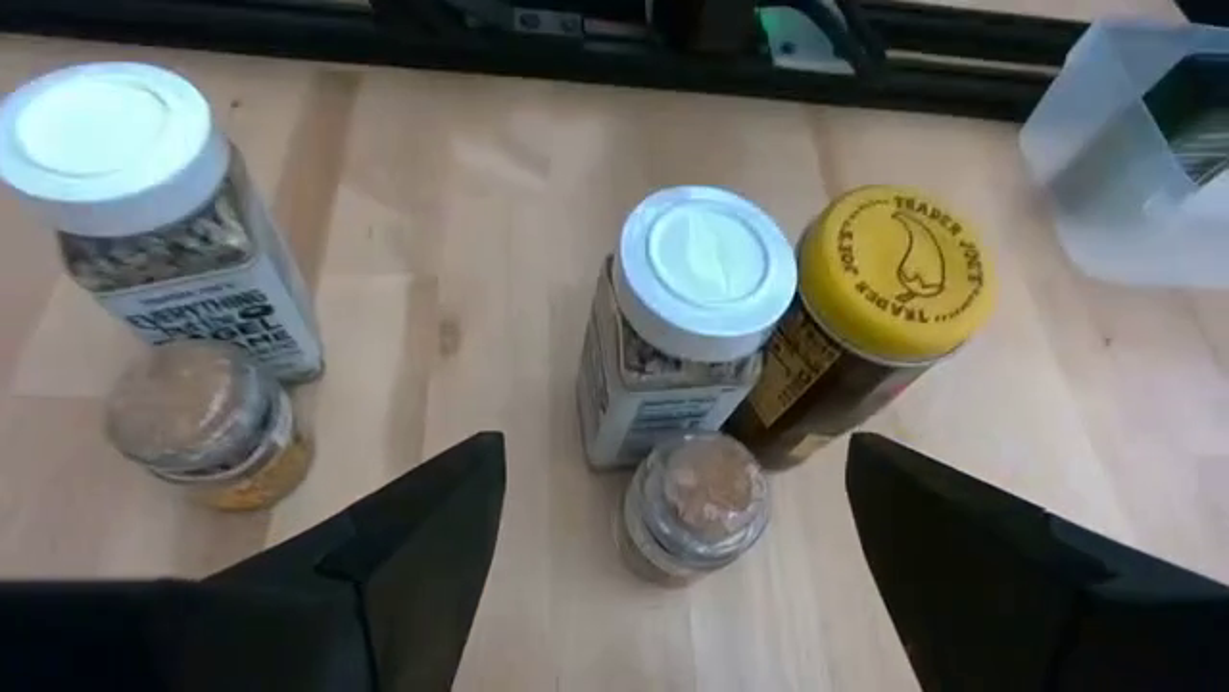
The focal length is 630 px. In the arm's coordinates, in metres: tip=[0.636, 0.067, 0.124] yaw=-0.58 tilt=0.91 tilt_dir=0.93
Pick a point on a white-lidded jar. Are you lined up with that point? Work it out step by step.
White-lidded jar: pixel (684, 329)
Where the gripper would land if lowered straight down: (619, 588)
Error right in the picture: about 0.005 m
Error up in the picture: about 0.037 m
Picture right, in the arm's axes = (cos(yaw), sin(yaw)) = (cos(-0.58), sin(-0.58)) = (0.836, -0.548)
Picture up, in the arm's axes = (-sin(yaw), cos(yaw)) = (0.548, 0.836)
Move = error right * picture right + error up * picture up = 0.005 * (0.836, -0.548) + 0.037 * (0.548, 0.836) = (0.024, 0.028) m
Goal = tip + move = (0.636, 0.067) + (0.024, 0.028) = (0.660, 0.095) m
Distance to move = sqrt(0.024^2 + 0.028^2) = 0.037 m
Lined up (within 0.02 m)? 0.037 >= 0.02, so no
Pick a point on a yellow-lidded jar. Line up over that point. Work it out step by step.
Yellow-lidded jar: pixel (874, 306)
Where the gripper would land if lowered straight down: (619, 588)
Error right in the picture: about 0.052 m
Error up in the picture: about 0.046 m
Picture right, in the arm's axes = (cos(yaw), sin(yaw)) = (cos(-0.58), sin(-0.58)) = (0.836, -0.548)
Picture up, in the arm's axes = (-sin(yaw), cos(yaw)) = (0.548, 0.836)
Move = error right * picture right + error up * picture up = 0.052 * (0.836, -0.548) + 0.046 * (0.548, 0.836) = (0.069, 0.010) m
Goal = tip + move = (0.636, 0.067) + (0.069, 0.010) = (0.705, 0.077) m
Distance to move = sqrt(0.069^2 + 0.010^2) = 0.070 m
Lined up before the move (within 0.02 m)? 0.070 >= 0.02, so no
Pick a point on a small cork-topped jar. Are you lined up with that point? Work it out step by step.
Small cork-topped jar: pixel (696, 504)
Where the gripper would land if lowered straight down: (619, 588)
Error right in the picture: about 0.016 m
Error up in the picture: about 0.012 m
Picture right, in the arm's axes = (cos(yaw), sin(yaw)) = (cos(-0.58), sin(-0.58)) = (0.836, -0.548)
Picture up, in the arm's axes = (-sin(yaw), cos(yaw)) = (0.548, 0.836)
Move = error right * picture right + error up * picture up = 0.016 * (0.836, -0.548) + 0.012 * (0.548, 0.836) = (0.020, 0.001) m
Goal = tip + move = (0.636, 0.067) + (0.020, 0.001) = (0.656, 0.068) m
Distance to move = sqrt(0.020^2 + 0.001^2) = 0.02002 m
Lined up (within 0.02 m)? 0.02002 >= 0.02, so no
